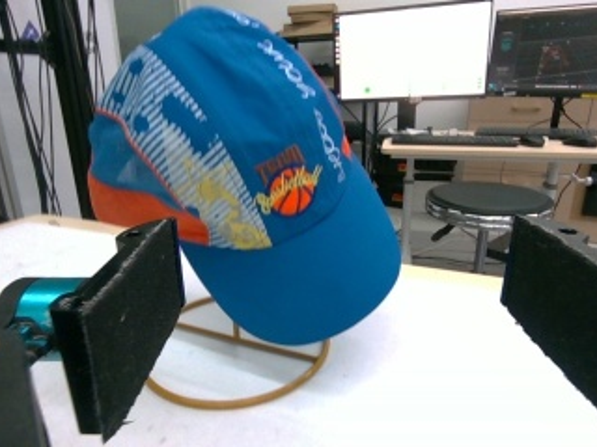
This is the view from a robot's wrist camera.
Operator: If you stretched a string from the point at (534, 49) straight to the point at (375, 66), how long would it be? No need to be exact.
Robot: 0.6 m
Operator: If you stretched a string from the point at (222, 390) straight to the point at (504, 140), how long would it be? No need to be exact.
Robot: 1.5 m
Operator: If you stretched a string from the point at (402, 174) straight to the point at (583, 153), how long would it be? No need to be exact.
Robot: 1.6 m
